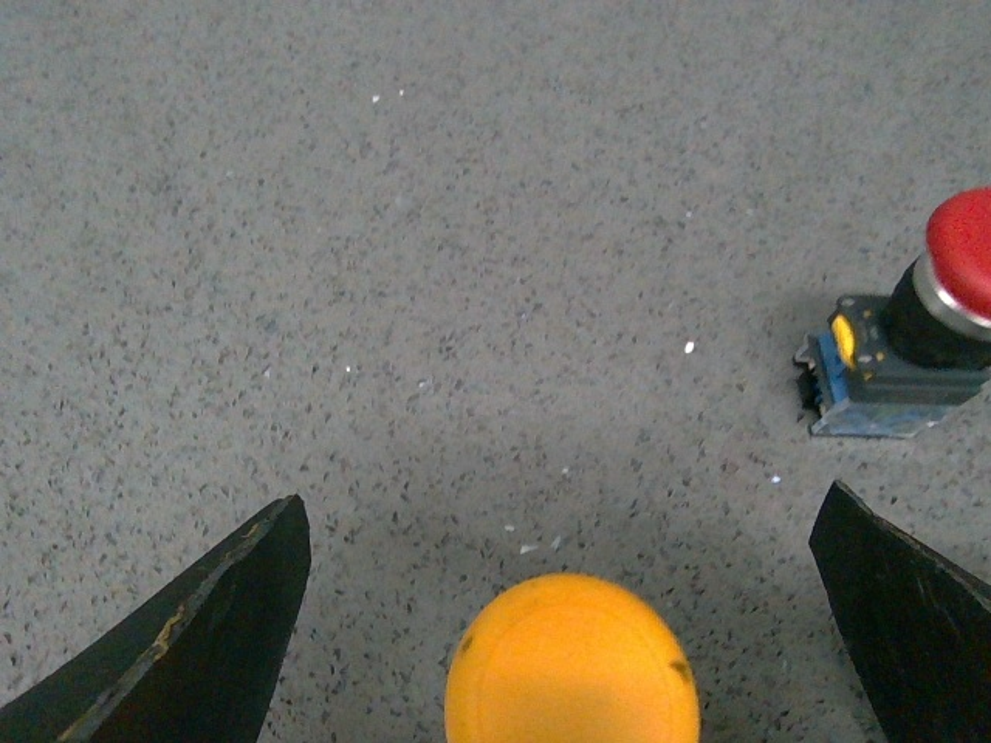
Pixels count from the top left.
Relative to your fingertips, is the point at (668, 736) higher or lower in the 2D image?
Lower
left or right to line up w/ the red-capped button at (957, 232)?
Right
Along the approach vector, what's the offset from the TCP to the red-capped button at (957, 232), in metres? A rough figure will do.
0.06 metres
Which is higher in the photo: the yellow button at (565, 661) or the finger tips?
The finger tips
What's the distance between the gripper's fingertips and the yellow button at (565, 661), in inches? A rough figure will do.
1 inch
